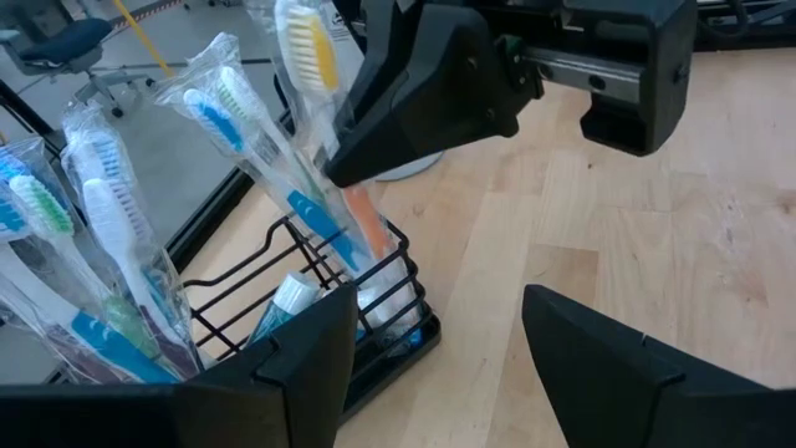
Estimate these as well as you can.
For a straight-on approach to the toothbrush near <208, 112>, what lateral and vertical repositioning does the gripper need first?
left: 9.2cm, up: 4.3cm
How much further along its pointing direction must the tool tip go to reach the level of the white cap near <296, 293>?
11.2cm
Quick one: depth of the toothbrush near <208, 112>?
17.0cm
Does the end effector have to travel left to line up with the white cap near <296, 293>? Reply YES or NO.
YES
